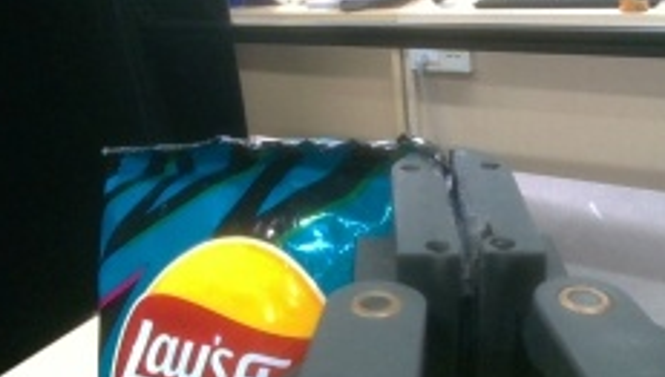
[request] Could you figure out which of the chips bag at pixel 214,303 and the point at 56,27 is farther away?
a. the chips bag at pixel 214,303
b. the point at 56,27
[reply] b
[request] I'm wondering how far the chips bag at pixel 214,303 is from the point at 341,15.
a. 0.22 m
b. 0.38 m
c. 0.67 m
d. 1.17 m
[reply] d
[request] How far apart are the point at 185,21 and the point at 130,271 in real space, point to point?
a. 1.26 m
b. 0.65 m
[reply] a
